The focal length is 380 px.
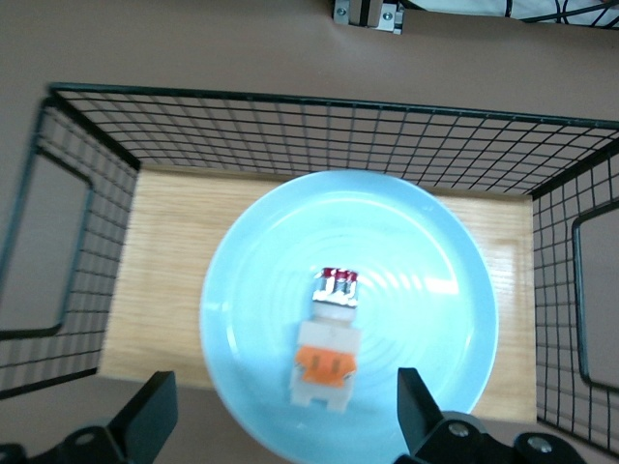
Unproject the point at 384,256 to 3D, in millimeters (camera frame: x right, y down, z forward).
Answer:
(49, 14, 255)

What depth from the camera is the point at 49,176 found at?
1.490ft

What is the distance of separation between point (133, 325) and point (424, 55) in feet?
1.470

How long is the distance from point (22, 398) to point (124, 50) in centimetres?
43.3

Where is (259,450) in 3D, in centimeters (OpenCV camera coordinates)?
(-5.5, 22.3, 38.6)

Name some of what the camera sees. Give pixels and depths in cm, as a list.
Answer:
- plate (425, 319): 24.6 cm
- rack (175, 262): 26.2 cm
- orange connector (329, 349): 21.6 cm

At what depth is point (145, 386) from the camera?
13.4 cm

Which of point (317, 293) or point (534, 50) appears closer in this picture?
point (317, 293)

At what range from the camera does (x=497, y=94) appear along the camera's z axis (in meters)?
0.458

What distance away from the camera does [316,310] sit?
22.8cm

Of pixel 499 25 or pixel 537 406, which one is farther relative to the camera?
pixel 499 25

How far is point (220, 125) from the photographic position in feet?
1.516

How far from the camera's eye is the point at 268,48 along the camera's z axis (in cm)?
47.9

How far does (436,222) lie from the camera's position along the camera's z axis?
0.251 metres

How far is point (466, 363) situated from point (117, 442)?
0.199 metres

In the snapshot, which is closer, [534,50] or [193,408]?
[193,408]

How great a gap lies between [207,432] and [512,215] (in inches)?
14.12

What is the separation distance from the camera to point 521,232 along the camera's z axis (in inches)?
10.38
